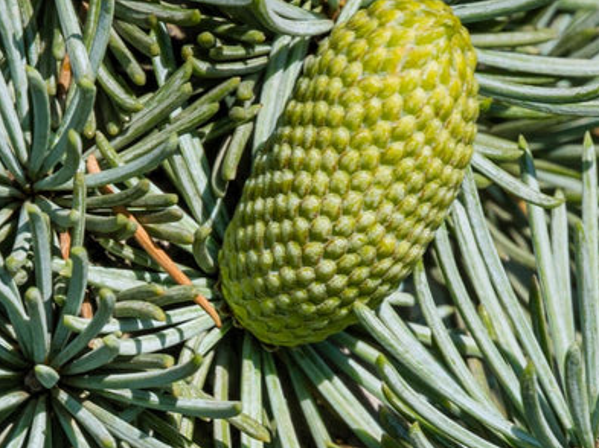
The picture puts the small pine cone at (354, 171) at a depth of 19.4 cm.
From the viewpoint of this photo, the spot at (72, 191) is 20.6 cm away.
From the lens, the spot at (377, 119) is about 19.4 cm away.
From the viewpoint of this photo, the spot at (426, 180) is 19.7 cm away.
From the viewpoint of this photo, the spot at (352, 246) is 19.6 cm away.
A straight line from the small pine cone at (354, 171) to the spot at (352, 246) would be 0.7 cm long.
